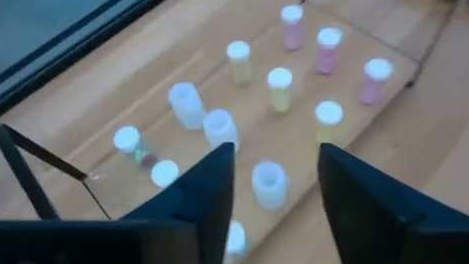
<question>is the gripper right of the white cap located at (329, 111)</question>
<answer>Nope.</answer>
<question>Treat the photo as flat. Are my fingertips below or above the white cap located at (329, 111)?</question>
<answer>Below.</answer>
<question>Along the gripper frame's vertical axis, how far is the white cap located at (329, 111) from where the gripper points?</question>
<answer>Down 0.063 meters.</answer>
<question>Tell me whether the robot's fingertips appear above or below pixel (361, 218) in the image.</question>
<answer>Above.</answer>
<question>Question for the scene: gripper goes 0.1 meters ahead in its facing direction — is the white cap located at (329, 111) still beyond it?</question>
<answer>Yep.</answer>
